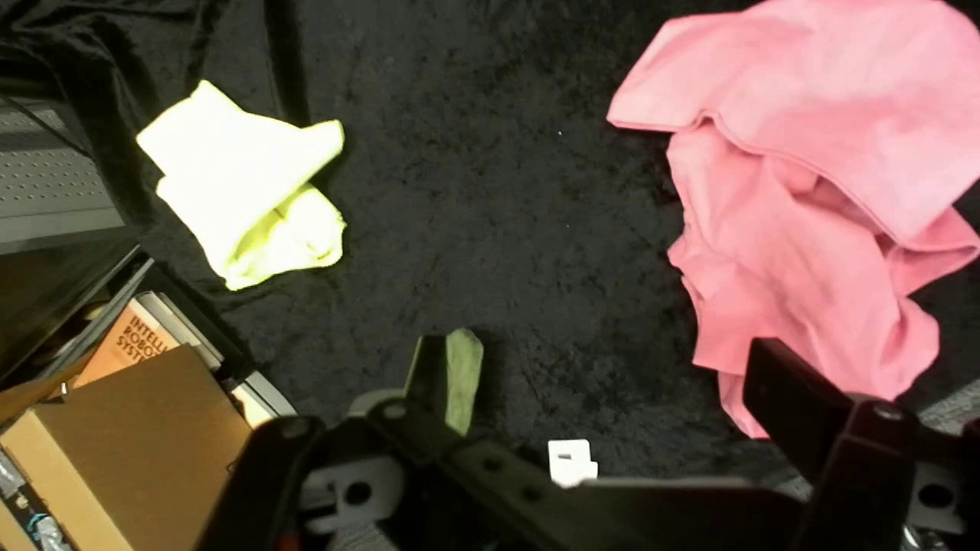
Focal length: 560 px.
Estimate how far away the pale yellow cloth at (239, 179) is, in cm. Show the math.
Actual size ≈ 14.6 cm
Edge pixels: (163, 200), (336, 155)
Size in pixels = √((336 - 163)² + (200 - 155)²) = 179 px
Depth = focal length × actual size / size in pixels = 560 × 14.6 / 179 = 45.7 cm
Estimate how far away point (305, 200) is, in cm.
43.4
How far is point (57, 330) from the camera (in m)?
1.603
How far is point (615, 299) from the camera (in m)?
0.412
